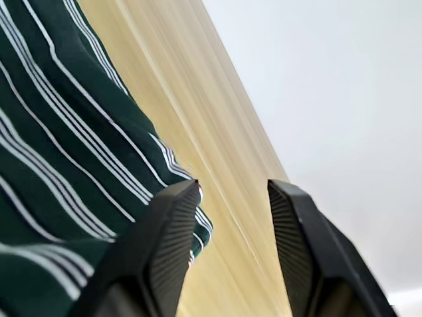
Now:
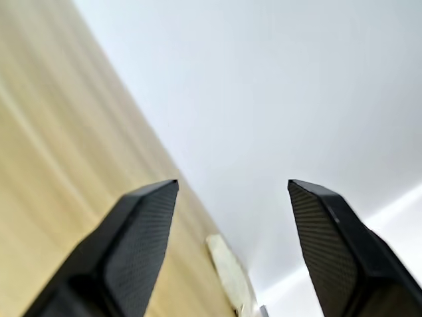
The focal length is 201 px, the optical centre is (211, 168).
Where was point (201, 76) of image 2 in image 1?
[319, 73]
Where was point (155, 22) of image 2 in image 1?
[275, 16]
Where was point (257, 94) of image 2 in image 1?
[394, 94]
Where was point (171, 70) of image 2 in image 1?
[284, 67]
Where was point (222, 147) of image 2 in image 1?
[332, 155]
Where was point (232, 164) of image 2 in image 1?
[341, 176]
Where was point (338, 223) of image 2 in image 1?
on the gripper
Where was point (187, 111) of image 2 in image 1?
[294, 112]
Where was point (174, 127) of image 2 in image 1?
[277, 129]
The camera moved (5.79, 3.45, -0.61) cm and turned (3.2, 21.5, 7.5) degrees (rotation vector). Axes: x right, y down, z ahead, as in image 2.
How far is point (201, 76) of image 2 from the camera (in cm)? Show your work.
In image 1: (319, 73)
Lens distortion: small
With the camera's turn undone = (319, 73) rotated by (-3.2, -21.5, -7.5) degrees = (223, 88)
Parallax in x = 223 - 201 = 22 px
Pixels from centre = 223 - 211 = 12 px
Depth = (focal length · move right - pixels from centre · move ahead) / parallax = (201 · 5.79 - 12 · (-0.61)) / 22 = (1163.79 - (-7.32)) / 22 = 1171.11 / 22 = 53.2 cm
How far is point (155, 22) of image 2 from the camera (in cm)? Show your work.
In image 1: (275, 16)
Lens distortion: small
With the camera's turn undone = (275, 16) rotated by (-3.2, -21.5, -7.5) degrees = (179, 35)
Parallax in x = 179 - 155 = 24 px
Pixels from centre = 179 - 211 = -32 px
Depth = (focal length · move right - pixels from centre · move ahead) / parallax = (201 · 5.79 - (-32) · (-0.61)) / 24 = (1163.79 - 19.52) / 24 = 1144.27 / 24 = 47.7 cm
